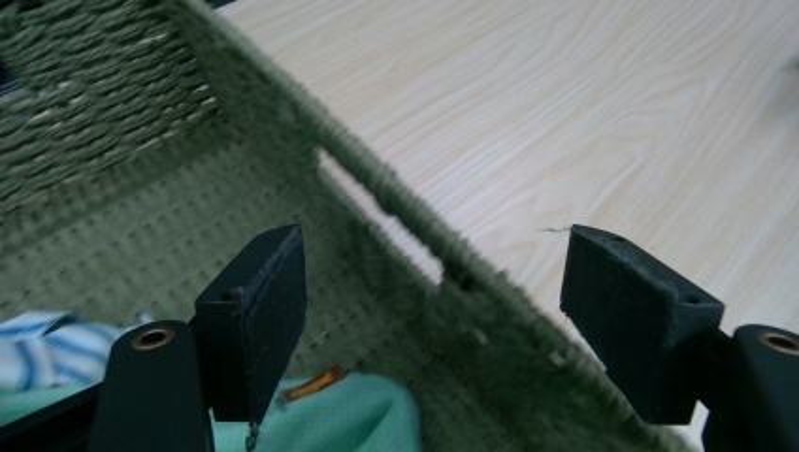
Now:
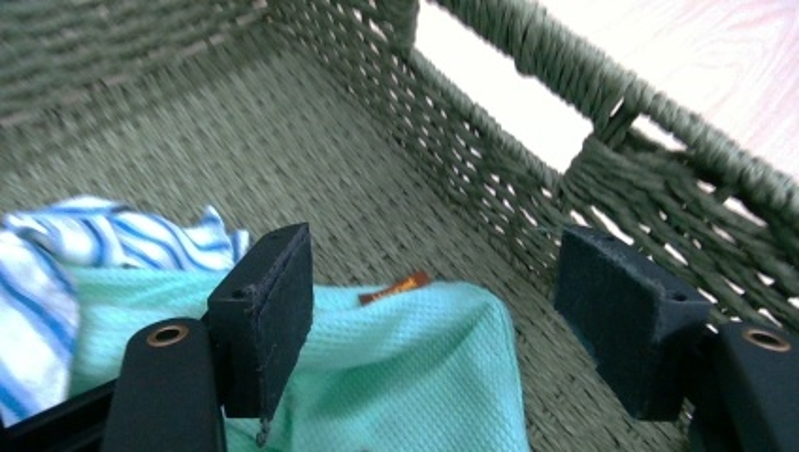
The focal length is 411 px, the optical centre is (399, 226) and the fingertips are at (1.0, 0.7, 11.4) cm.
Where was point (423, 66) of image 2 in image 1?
[327, 184]
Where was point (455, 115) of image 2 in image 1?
[357, 226]
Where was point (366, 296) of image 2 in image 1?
[291, 391]
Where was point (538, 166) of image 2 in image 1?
[420, 280]
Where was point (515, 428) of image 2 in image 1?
out of view
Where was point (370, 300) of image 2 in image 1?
[293, 396]
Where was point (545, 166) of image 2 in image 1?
[426, 281]
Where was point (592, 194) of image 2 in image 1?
[458, 314]
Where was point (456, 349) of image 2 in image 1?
[366, 442]
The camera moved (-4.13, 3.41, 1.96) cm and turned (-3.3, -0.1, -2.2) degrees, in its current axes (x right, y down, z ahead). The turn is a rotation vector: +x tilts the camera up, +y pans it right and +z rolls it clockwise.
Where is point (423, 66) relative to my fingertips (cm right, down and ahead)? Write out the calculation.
Same point in image 1: (327, 184)
Lens distortion: small
With the camera's turn undone = (327, 184) rotated by (3.3, 0.1, 2.2) degrees = (329, 157)
Parallax in x = 329 - 423 = -94 px
Pixels from centre = 329 - 399 = -70 px
Depth = (focal length * move right - pixels from centre * move ahead) / parallax = (411 * (-4.13) - (-70) * 1.96) / (-94) = (-1697.43 - (-137.2)) / (-94) = -1560.23 / (-94) = 16.6 cm
Right of the camera = (x - centre x) * depth / focal length = (423 - 399) * 16.6 / 411 = 1.0 cm
Down from the camera = (y - centre y) * depth / focal length = (66 - 226) * 16.6 / 411 = -6.5 cm
From the fingertips = (right, down, depth) - fingertips = (1.0, -6.5, 16.6) - (1.0, 0.7, 11.4) = (0.0, -7.2, 5.2) cm
Would closing now pinch that exact spot? no
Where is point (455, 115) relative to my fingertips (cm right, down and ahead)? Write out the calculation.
Same point in image 1: (357, 226)
Lens distortion: small
With the camera's turn undone = (357, 226) rotated by (3.3, 0.1, 2.2) degrees = (358, 201)
Parallax in x = 358 - 455 = -97 px
Pixels from centre = 358 - 399 = -41 px
Depth = (focal length * move right - pixels from centre * move ahead) / parallax = (411 * (-4.13) - (-41) * 1.96) / (-97) = (-1697.43 - (-80.36)) / (-97) = -1617.07 / (-97) = 16.7 cm
Right of the camera = (x - centre x) * depth / focal length = (455 - 399) * 16.7 / 411 = 2.3 cm
Down from the camera = (y - centre y) * depth / focal length = (115 - 226) * 16.7 / 411 = -4.5 cm
From the fingertips = (right, down, depth) - fingertips = (2.3, -4.5, 16.7) - (1.0, 0.7, 11.4) = (1.3, -5.2, 5.3) cm
Would closing now pinch that exact spot? no
